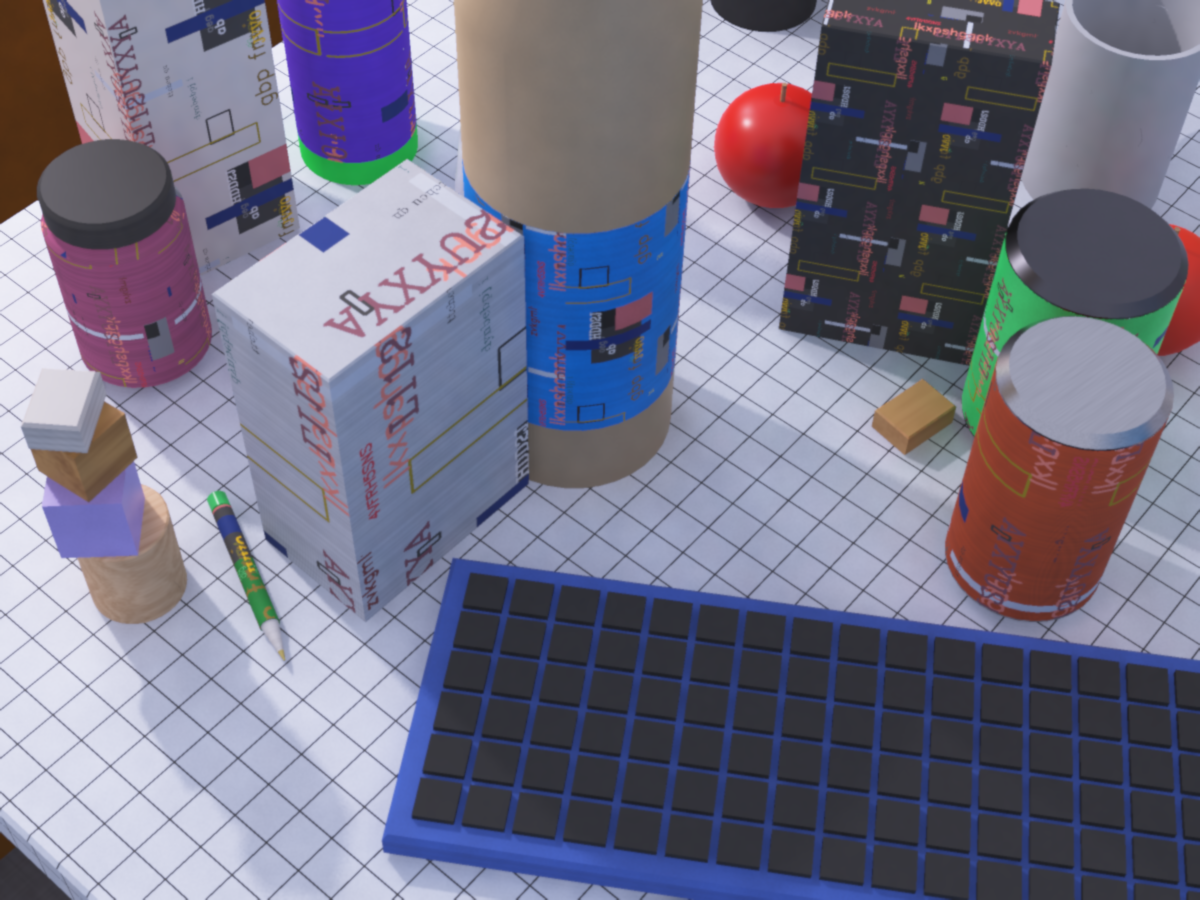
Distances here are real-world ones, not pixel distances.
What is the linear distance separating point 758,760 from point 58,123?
2.263 feet

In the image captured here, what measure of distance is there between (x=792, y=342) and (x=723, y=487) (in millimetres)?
93

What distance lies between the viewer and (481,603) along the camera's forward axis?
72.2 cm

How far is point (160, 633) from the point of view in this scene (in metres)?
0.73

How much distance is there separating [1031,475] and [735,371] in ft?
0.62

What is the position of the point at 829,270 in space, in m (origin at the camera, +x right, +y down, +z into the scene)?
(0.103, -0.081, 0.803)

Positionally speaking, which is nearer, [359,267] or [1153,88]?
[359,267]

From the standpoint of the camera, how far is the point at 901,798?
26.52 inches

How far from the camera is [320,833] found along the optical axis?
0.68 metres

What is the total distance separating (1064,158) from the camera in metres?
0.87

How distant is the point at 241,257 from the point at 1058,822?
46.1 centimetres

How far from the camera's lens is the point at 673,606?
2.371ft

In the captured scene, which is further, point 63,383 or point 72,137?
point 72,137

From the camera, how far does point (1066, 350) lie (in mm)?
672

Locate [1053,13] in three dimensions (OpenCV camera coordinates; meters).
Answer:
(0.180, -0.174, 0.710)

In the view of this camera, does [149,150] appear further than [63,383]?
Yes

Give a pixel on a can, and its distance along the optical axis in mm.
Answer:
(1055, 466), 659 mm

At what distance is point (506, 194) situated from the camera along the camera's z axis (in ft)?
2.15

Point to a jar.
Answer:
(124, 262)
